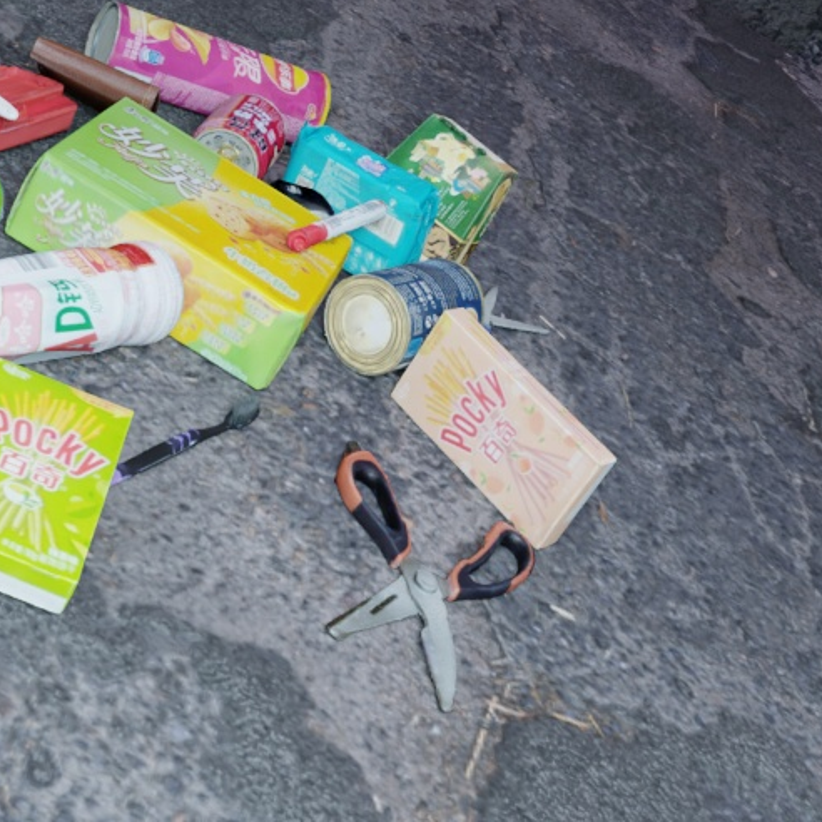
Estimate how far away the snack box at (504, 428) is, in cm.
106.2
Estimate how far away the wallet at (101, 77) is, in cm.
119.8
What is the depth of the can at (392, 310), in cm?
114.0
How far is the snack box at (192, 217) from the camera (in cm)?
108.0
